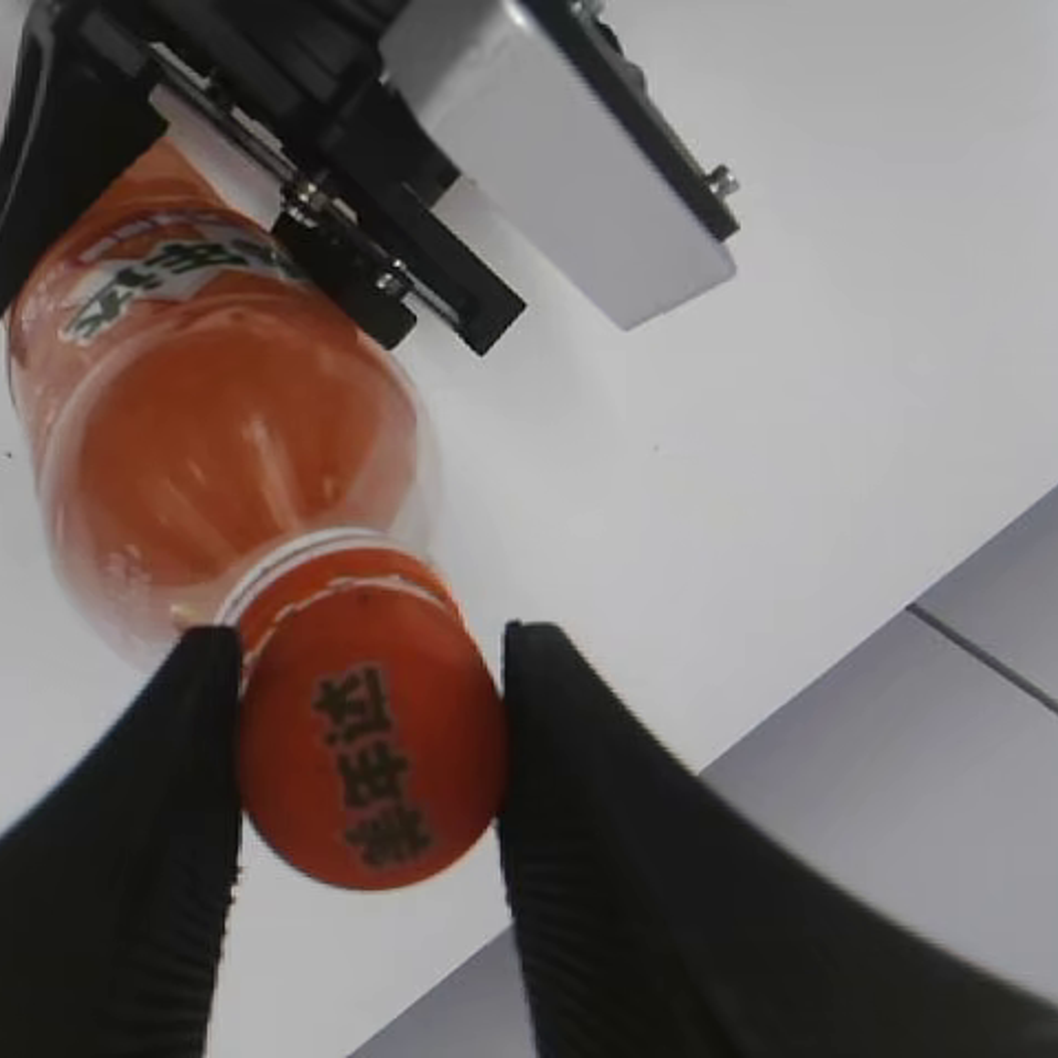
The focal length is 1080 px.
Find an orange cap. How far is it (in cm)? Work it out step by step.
Position in the image: (373, 748)
Edges: (372, 545), (372, 889)
Size in pixels = 889 - 545 = 344 px
Actual size: about 3.7 cm
Depth = focal length * actual size / size in pixels = 1080 * 3.7 / 344 = 11.6 cm
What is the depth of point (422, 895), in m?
0.481
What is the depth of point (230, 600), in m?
0.128
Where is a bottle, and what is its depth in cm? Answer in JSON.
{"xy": [232, 446], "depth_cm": 13.9}
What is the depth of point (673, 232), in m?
0.182
